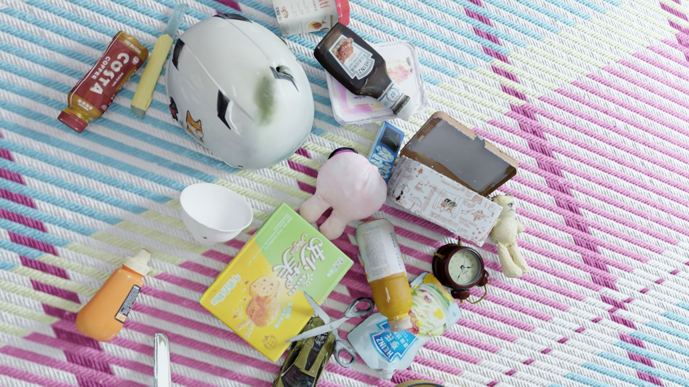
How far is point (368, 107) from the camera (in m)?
0.857
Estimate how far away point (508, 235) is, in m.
0.874
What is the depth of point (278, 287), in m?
0.779
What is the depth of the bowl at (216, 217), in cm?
79.9
